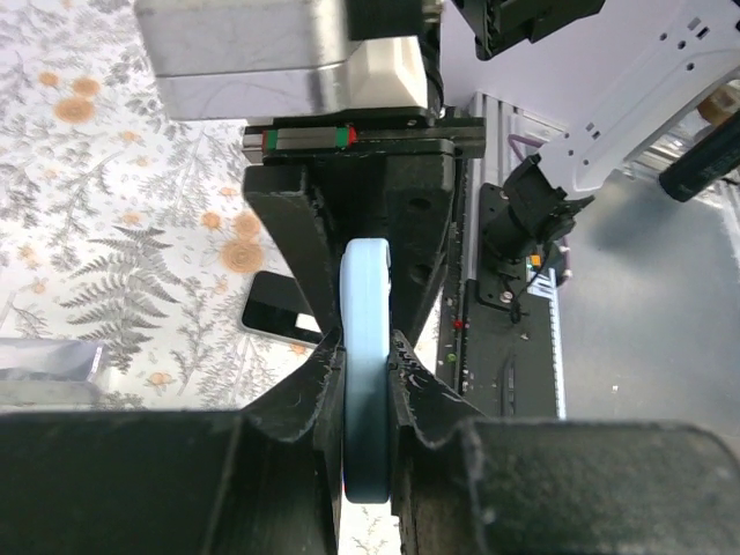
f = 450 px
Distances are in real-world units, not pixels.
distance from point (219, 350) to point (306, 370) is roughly 36.1 centimetres
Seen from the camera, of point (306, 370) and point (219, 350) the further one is point (219, 350).
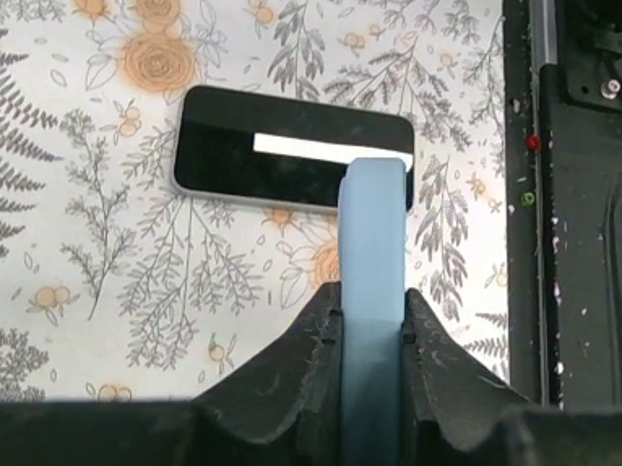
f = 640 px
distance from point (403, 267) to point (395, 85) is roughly 32.8 centimetres
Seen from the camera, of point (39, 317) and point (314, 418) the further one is point (39, 317).
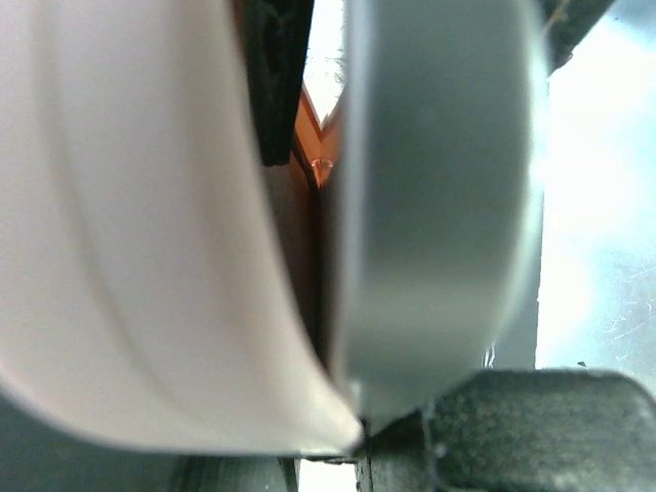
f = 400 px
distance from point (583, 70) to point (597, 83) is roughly 2.3 centimetres
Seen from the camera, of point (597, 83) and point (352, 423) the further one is point (597, 83).
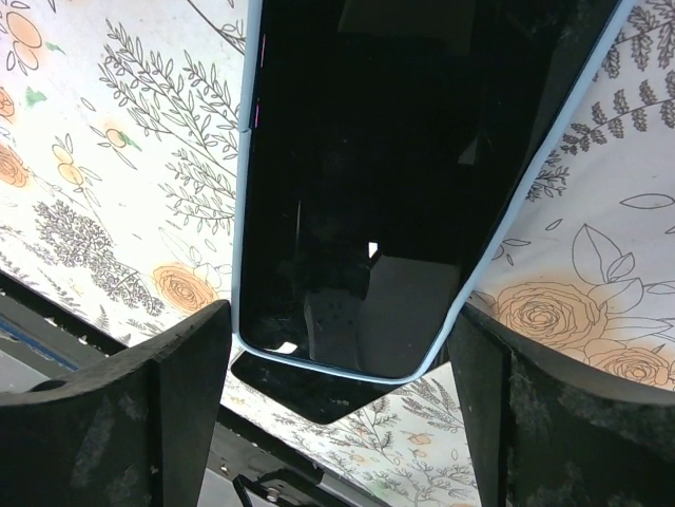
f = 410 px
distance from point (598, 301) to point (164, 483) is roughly 14.3 centimetres
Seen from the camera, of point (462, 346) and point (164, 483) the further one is point (462, 346).
